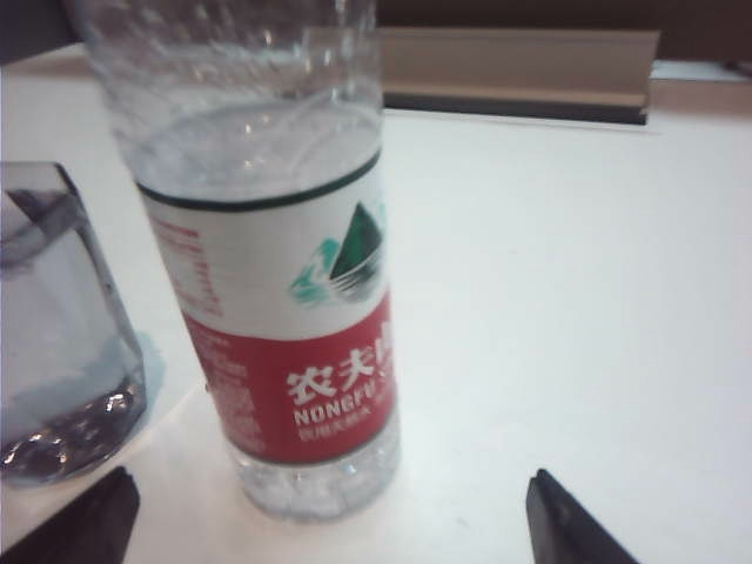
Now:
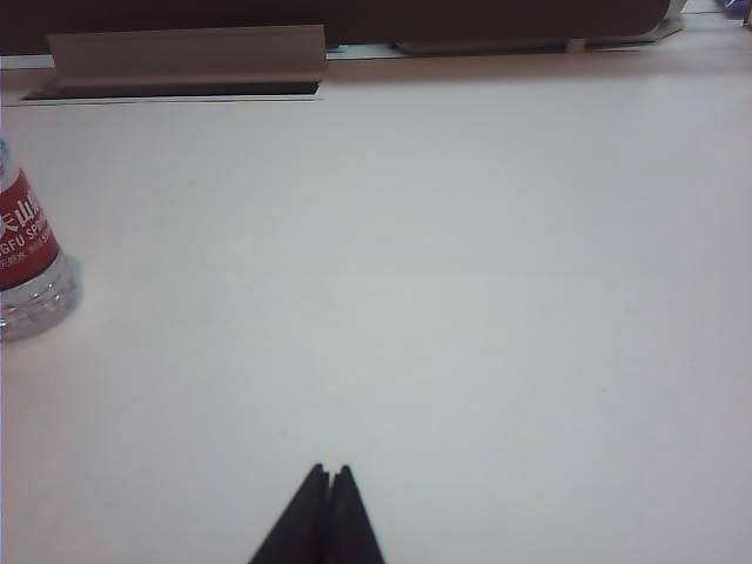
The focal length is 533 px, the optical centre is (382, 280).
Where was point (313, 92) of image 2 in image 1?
[641, 121]
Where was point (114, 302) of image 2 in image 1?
[455, 475]
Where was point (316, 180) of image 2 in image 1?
[720, 275]
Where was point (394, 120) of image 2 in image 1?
out of view
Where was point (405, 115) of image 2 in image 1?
out of view
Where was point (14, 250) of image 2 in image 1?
[358, 406]
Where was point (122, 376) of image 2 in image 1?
out of view
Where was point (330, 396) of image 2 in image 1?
out of view
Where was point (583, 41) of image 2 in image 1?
out of view
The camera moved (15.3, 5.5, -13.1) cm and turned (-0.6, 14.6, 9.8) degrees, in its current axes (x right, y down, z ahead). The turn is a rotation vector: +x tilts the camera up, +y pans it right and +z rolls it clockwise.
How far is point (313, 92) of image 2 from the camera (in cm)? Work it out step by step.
In image 1: (641, 121)
Lens distortion: small
Without the rotation = (641, 121) rotated by (0.6, -14.6, -9.8) degrees = (462, 100)
Shift in x = 462 - 313 = 149 px
Pixels from centre = 462 - 382 = 80 px
Depth = (focal length × move right - pixels from centre × move ahead) / shift = (533 × 15.3 - 80 × (-13.1)) / 149 = (8154.9 - (-1048)) / 149 = 9202.9 / 149 = 61.8 cm
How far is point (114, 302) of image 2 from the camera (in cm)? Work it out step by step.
In image 1: (455, 475)
Lens distortion: small
Without the rotation = (455, 475) rotated by (0.6, -14.6, -9.8) degrees = (350, 463)
Shift in x = 350 - 114 = 236 px
Pixels from centre = 350 - 382 = -32 px
Depth = (focal length × move right - pixels from centre × move ahead) / shift = (533 × 15.3 - (-32) × (-13.1)) / 236 = (8154.9 - 419.2) / 236 = 7735.7 / 236 = 32.8 cm
